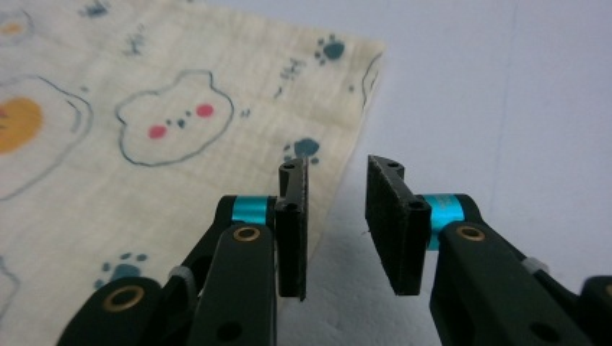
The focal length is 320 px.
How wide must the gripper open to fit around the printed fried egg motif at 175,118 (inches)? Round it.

2 inches

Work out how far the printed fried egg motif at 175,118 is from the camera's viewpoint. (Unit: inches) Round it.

6 inches

